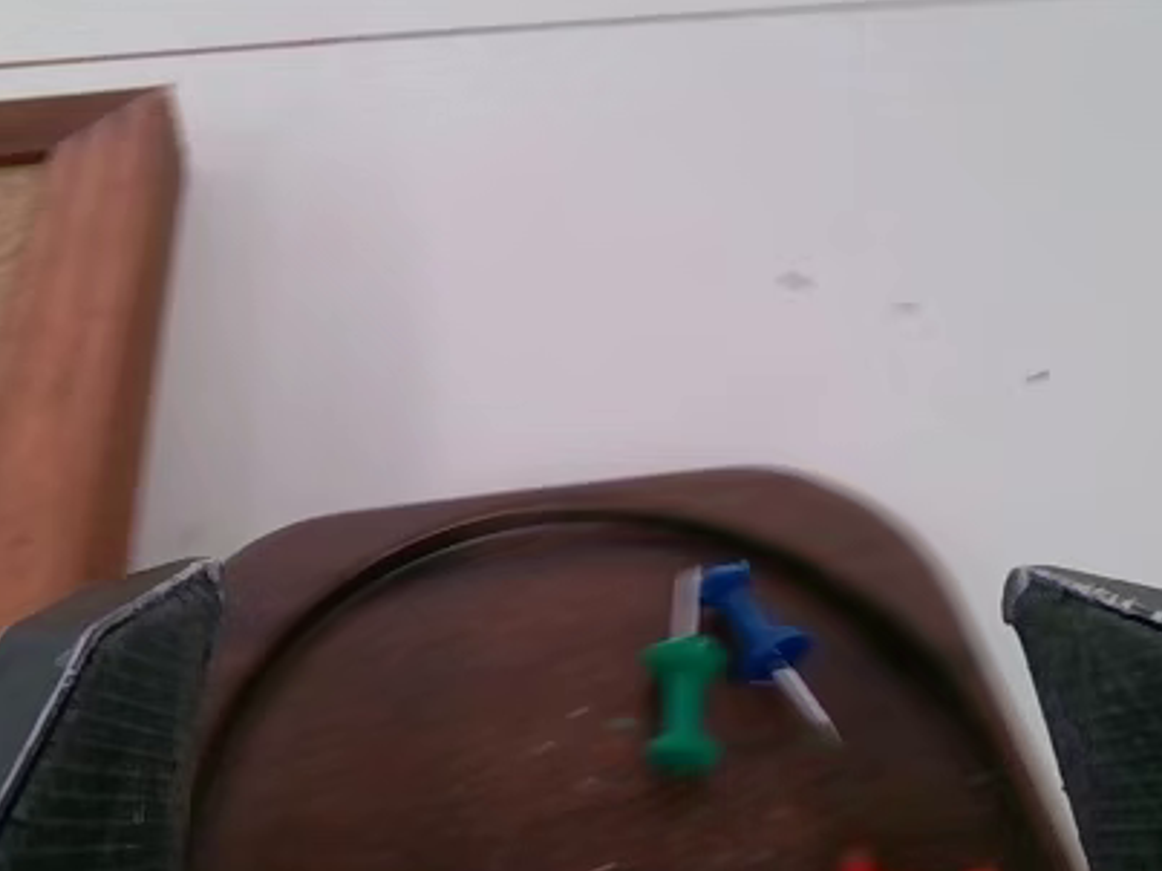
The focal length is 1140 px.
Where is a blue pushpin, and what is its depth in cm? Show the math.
Location: (768, 656)
Endpoints: (705, 577), (837, 734)
Size in pixels = √((837 - 705)² + (734 - 577)²) = 205 px
Real size ≈ 2.4 cm
Depth = focal length · real size / size in pixels = 1140 · 2.4 / 205 = 13.3 cm
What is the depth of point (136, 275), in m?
0.172
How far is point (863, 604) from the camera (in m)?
0.134
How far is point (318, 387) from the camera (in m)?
0.170
